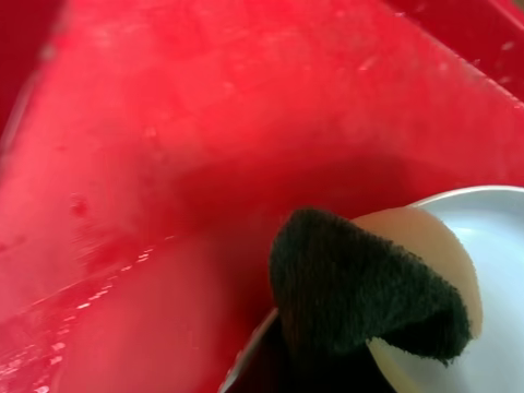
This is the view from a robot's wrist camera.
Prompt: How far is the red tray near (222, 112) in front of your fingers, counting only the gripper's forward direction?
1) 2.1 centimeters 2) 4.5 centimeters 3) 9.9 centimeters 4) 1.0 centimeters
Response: 1

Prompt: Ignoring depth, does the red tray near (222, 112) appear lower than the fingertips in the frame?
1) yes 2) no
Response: 2

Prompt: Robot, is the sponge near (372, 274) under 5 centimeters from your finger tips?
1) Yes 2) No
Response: 1

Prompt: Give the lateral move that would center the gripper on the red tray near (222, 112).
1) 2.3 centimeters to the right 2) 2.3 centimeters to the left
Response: 2

